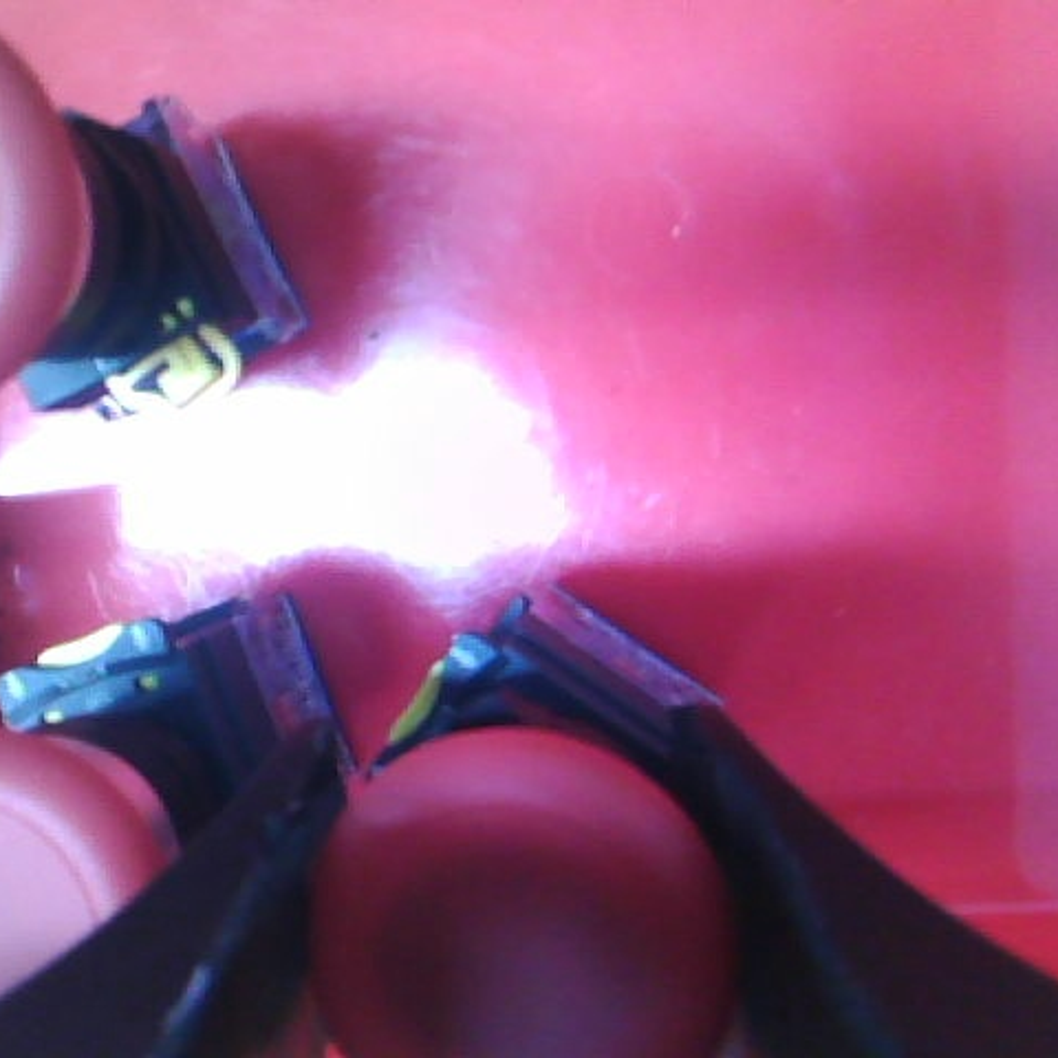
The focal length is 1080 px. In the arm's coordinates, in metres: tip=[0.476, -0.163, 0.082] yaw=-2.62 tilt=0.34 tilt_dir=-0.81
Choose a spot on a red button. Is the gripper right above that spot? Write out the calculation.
Red button: pixel (523, 895)
Spot straight below the gripper: (525, 801)
Error right in the picture: about 0.002 m
Error up in the picture: about 0.001 m
Picture right, in the arm's axes = (cos(yaw), sin(yaw)) = (cos(-2.62), sin(-2.62)) = (-0.867, -0.498)
Picture up, in the arm's axes = (-sin(yaw), cos(yaw)) = (0.498, -0.867)
Move = error right * picture right + error up * picture up = 0.002 * (-0.867, -0.498) + 0.001 * (0.498, -0.867) = (-0.001, -0.002) m
Goal = tip + move = (0.476, -0.163) + (-0.001, -0.002) = (0.475, -0.165) m
Distance to move = sqrt((-0.001)^2 + (-0.002)^2) = 0.002 m
Lined up (within 0.02 m)? 0.002 < 0.02, so yes
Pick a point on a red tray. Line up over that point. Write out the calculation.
Red tray: pixel (856, 331)
Spot straight below the gripper: (525, 801)
Error right in the picture: about 0.047 m
Error up in the picture: about 0.055 m
Picture right, in the arm's axes = (cos(yaw), sin(yaw)) = (cos(-2.62), sin(-2.62)) = (-0.867, -0.498)
Picture up, in the arm's axes = (-sin(yaw), cos(yaw)) = (0.498, -0.867)
Move = error right * picture right + error up * picture up = 0.047 * (-0.867, -0.498) + 0.055 * (0.498, -0.867) = (-0.013, -0.071) m
Goal = tip + move = (0.476, -0.163) + (-0.013, -0.071) = (0.463, -0.234) m
Distance to move = sqrt((-0.013)^2 + (-0.071)^2) = 0.072 m
Already lined up (within 0.02 m)? 0.072 >= 0.02, so no
